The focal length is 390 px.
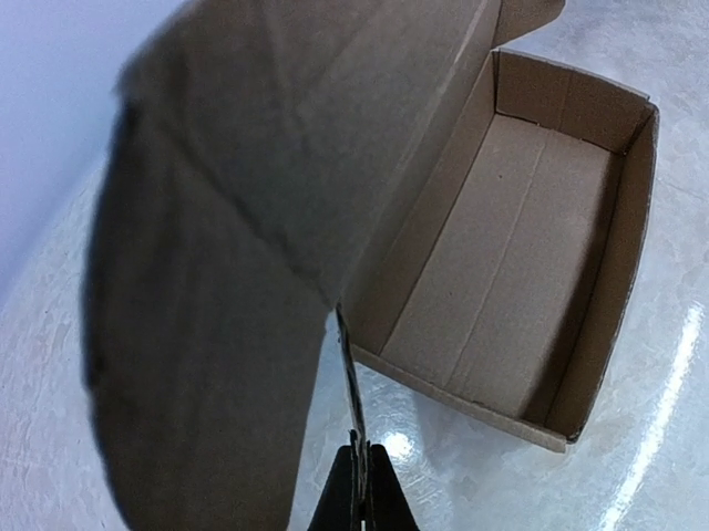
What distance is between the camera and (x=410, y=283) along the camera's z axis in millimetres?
195

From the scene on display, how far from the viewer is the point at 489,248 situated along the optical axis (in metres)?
0.195

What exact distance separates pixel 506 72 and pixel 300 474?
0.817ft

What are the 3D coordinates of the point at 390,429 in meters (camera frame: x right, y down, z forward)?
(0.017, 0.081, 0.183)

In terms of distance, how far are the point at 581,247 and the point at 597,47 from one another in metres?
0.220

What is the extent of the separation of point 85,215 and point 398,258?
40.2cm

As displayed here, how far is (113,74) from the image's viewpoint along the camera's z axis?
1.401 ft

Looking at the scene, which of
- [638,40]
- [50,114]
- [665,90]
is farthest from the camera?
[50,114]

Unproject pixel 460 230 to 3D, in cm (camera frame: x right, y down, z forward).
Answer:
(5.5, -1.9, 20.3)

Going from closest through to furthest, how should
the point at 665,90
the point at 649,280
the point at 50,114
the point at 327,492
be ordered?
the point at 327,492 → the point at 649,280 → the point at 665,90 → the point at 50,114

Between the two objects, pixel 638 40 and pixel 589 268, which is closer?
pixel 589 268

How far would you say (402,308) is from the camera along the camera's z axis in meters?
0.194

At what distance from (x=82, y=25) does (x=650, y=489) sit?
0.691 meters

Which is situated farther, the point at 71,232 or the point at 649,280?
the point at 71,232

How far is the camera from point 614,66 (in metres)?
0.244

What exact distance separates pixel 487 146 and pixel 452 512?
20.0cm

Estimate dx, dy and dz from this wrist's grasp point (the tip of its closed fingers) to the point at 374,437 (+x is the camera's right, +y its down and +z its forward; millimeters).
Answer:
(8, 35, 89)

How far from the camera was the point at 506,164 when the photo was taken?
210 mm

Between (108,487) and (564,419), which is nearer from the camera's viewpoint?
(564,419)

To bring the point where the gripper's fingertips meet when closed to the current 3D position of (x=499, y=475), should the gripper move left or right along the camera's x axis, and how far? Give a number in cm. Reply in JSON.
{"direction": "right", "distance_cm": 6.5}

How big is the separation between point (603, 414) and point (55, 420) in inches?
15.95

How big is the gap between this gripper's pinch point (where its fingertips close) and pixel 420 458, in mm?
93

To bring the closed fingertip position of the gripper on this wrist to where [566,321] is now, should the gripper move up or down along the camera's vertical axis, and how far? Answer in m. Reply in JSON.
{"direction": "up", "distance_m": 0.023}

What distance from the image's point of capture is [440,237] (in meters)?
0.204

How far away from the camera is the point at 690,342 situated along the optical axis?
0.147 metres

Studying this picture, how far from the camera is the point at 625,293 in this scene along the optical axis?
0.434 feet

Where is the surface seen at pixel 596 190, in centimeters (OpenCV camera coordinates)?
(13.7, -4.3, 19.1)
